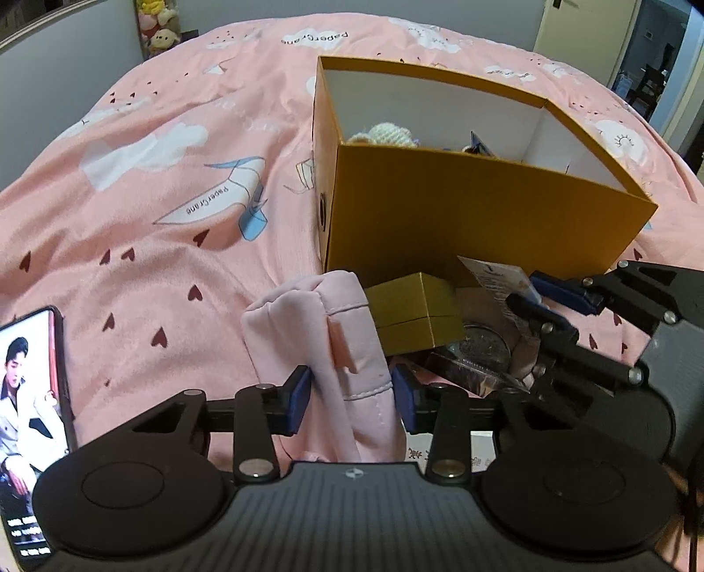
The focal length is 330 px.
Operator: mustard-orange box visible?
Robot: yep
Operator: Point [584, 295] vs point [470, 394], which is nearer the lens?
Robot: point [584, 295]
